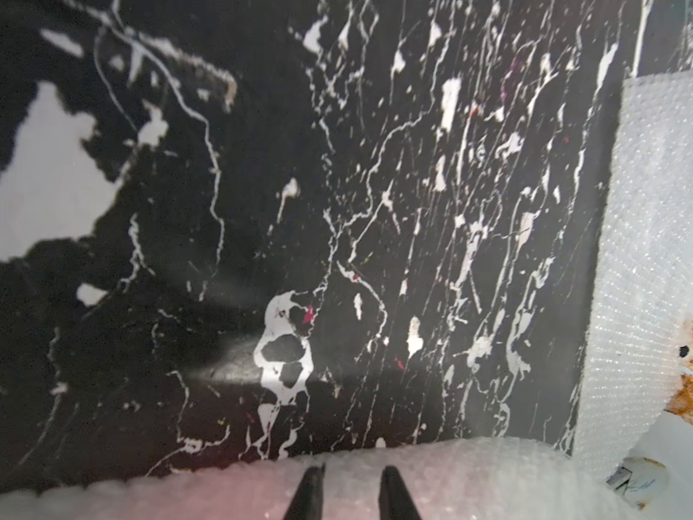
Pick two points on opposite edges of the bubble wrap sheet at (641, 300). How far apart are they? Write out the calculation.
True size ≈ 40.6 cm
Edges: (608, 475), (686, 72)
Size in pixels = √((686 - 608)² + (475 - 72)²) = 410 px
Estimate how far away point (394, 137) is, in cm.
13.3
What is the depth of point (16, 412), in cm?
8.8
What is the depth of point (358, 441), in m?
0.163
